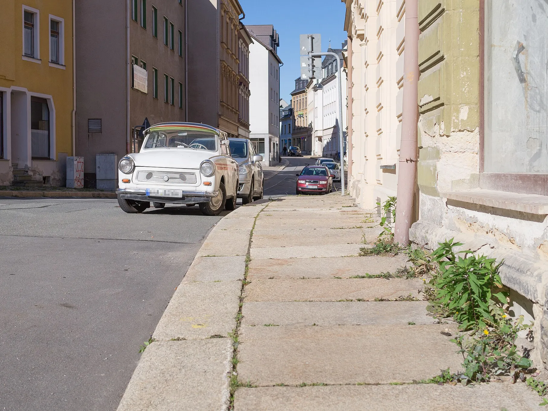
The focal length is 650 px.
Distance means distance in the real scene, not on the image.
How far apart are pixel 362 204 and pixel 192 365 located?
10.7 meters

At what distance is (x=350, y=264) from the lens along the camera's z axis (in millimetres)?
6178

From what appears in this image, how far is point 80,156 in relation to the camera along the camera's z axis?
27757mm

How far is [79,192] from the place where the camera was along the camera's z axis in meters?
21.6

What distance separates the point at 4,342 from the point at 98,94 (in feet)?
82.5

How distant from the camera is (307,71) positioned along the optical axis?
74.7 ft

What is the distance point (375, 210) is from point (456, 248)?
761 cm

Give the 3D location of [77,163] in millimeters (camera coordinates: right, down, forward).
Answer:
(-7629, -1640, 25327)

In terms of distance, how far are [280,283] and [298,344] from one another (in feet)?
5.38

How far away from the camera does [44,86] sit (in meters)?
24.4

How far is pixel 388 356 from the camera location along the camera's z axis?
3539 millimetres

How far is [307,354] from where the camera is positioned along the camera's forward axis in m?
3.59

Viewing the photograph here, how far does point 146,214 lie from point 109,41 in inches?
697

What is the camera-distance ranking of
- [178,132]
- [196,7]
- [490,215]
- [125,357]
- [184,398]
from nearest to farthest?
1. [184,398]
2. [125,357]
3. [490,215]
4. [178,132]
5. [196,7]

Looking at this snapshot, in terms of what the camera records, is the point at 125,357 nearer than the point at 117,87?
Yes

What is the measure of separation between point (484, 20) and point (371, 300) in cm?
248

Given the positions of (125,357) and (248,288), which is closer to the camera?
(125,357)

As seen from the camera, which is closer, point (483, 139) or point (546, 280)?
point (546, 280)

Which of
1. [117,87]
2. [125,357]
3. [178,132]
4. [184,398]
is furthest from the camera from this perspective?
[117,87]

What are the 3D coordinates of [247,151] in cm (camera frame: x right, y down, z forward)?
(-74, -153, 1851)

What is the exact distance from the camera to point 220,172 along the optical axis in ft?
41.9

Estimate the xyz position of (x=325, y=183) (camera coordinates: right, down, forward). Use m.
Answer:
(2.39, -1.04, 30.55)

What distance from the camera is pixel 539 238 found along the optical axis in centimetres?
364
